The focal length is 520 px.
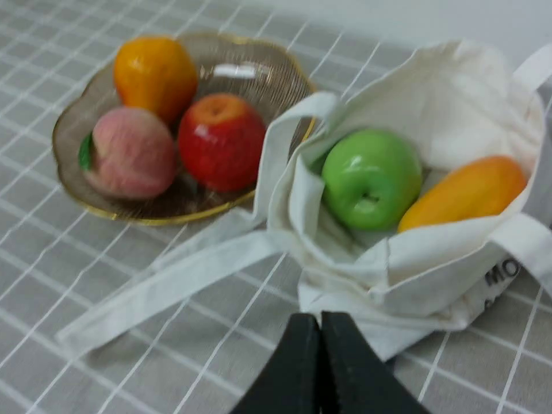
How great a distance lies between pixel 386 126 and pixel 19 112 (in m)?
0.43

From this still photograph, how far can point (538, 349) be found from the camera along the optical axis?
1.176ft

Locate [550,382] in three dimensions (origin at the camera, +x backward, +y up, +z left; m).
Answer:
(-0.343, -0.119, -0.185)

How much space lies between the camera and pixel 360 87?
1.833 ft

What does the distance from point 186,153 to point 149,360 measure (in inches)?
6.86

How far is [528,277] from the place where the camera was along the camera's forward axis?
395mm

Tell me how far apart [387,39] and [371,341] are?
38.2 cm

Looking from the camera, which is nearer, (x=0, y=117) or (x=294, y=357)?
(x=294, y=357)

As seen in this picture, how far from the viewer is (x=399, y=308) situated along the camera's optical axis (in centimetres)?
35.3

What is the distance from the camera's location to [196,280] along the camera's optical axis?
0.37 meters

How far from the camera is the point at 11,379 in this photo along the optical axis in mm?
403

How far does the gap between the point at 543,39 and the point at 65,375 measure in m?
0.52

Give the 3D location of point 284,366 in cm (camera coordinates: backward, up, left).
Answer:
(-9.0, -2.8, -0.2)

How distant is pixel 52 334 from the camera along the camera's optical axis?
425 millimetres

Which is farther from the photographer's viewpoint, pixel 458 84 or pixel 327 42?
pixel 327 42

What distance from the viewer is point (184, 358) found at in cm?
39.1

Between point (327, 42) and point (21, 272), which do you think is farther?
point (327, 42)

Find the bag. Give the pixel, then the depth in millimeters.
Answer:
[430,259], 339 millimeters
